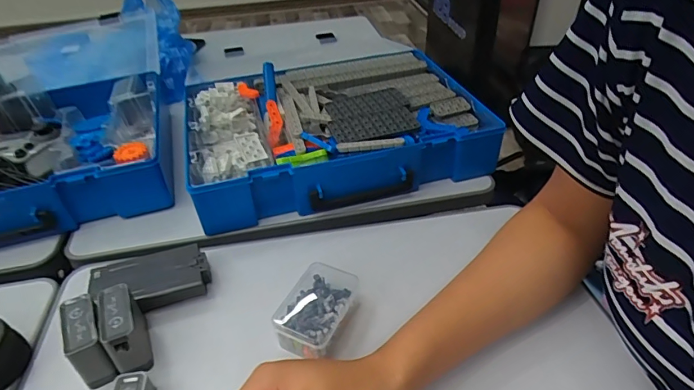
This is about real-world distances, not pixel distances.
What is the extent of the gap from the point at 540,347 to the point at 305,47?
724mm

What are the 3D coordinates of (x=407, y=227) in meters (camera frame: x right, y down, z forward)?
(0.067, 0.036, 0.490)

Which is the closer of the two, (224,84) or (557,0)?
(224,84)

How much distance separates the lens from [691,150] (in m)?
0.22

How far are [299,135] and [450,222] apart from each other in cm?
19.6

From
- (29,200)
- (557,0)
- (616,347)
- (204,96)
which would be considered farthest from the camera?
(557,0)

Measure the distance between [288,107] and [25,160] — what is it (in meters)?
0.32

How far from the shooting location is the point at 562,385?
33.6 centimetres

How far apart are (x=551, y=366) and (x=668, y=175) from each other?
0.19 meters

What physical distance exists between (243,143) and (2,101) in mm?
338

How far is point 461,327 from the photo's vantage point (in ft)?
1.08

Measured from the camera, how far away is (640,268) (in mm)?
250

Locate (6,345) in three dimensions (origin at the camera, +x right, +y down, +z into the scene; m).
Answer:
(-0.272, 0.121, 0.356)

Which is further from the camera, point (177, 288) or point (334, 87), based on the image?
point (334, 87)

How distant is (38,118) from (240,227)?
0.32 metres

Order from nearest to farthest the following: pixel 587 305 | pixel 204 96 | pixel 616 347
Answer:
1. pixel 616 347
2. pixel 587 305
3. pixel 204 96

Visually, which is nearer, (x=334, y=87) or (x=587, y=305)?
(x=587, y=305)

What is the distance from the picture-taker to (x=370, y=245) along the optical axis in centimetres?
46.5

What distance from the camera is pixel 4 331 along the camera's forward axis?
0.36 meters

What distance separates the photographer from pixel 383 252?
0.46 metres

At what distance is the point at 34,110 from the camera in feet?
1.89

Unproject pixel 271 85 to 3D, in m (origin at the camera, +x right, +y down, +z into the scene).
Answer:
(-0.103, -0.149, 0.603)

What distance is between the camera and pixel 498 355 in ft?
1.18
